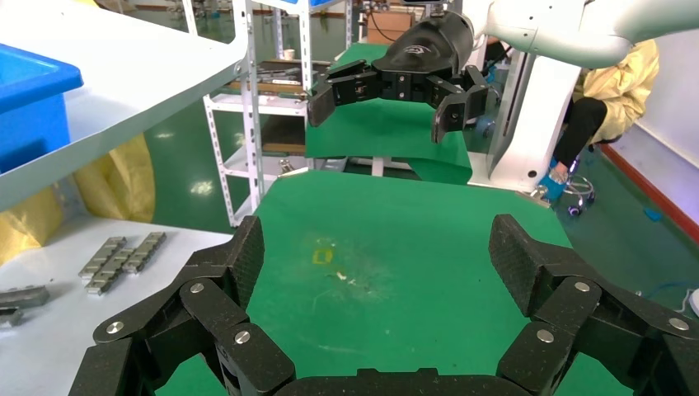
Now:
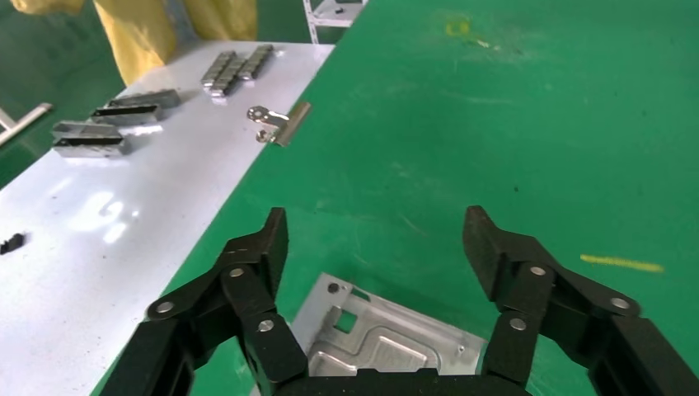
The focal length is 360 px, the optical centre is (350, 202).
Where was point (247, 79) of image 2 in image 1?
[131, 273]
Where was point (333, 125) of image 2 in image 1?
[192, 380]
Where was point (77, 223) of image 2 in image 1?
out of view
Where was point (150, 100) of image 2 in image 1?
[10, 300]
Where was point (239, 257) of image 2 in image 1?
on the gripper
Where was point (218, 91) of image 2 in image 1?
[96, 289]
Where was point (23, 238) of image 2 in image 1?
out of view
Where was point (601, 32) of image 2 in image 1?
[432, 269]
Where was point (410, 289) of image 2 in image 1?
out of view
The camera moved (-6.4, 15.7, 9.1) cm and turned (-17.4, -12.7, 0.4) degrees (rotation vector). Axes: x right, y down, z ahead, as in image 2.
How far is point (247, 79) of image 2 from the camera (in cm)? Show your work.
Same point in image 1: (131, 273)
Lens distortion: small
With the camera's turn undone = (131, 273) rotated by (17.4, 12.7, -0.4) degrees = (231, 162)
Parallax in y = 162 - 79 = 83 px
Pixels from centre = 162 - 202 = -40 px
Depth = (focal length · move down - pixels from centre · move ahead) / parallax = (360 · 15.7 - (-40) · 9.1) / 83 = (5652 - (-364)) / 83 = 6016 / 83 = 72.5 cm
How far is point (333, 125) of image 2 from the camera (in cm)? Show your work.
Same point in image 1: (192, 380)
Lens distortion: small
With the camera's turn undone = (192, 380) rotated by (17.4, 12.7, -0.4) degrees = (291, 252)
Parallax in y = 252 - 125 = 127 px
Pixels from centre = 252 - 202 = 50 px
Depth = (focal length · move down - pixels from centre · move ahead) / parallax = (360 · 15.7 - 50 · 9.1) / 127 = (5652 - 455) / 127 = 5197 / 127 = 40.9 cm
